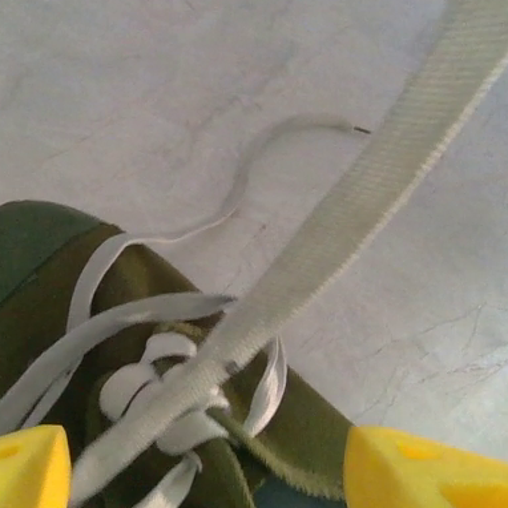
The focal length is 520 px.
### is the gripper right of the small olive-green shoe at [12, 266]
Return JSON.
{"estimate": true}

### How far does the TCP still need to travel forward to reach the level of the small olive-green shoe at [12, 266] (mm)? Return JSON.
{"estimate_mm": 112}

